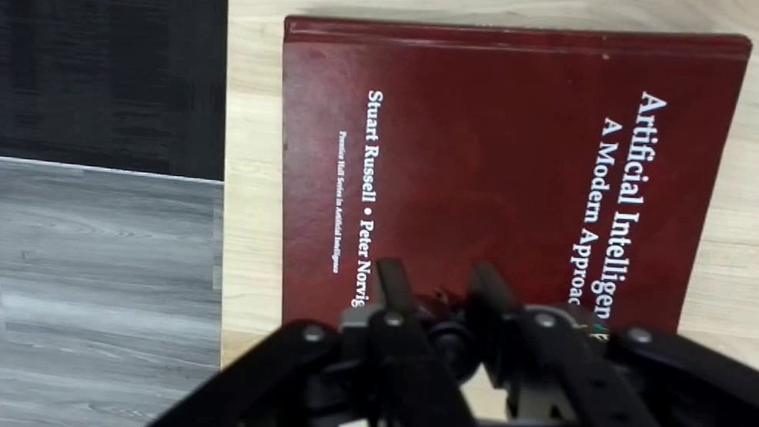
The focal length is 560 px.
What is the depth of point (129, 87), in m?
1.212
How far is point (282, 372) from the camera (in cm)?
10.6
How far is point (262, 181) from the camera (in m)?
0.372
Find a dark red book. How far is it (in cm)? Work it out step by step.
Location: (512, 147)
Endpoints: (284, 169), (713, 186)
Size in pixels = sqrt((713 - 284)^2 + (186 - 169)^2) = 429 px
Physical size ≈ 23.8 cm
Distance from the camera = focal length * physical size / size in pixels = 560 * 23.8 / 429 = 31.1 cm
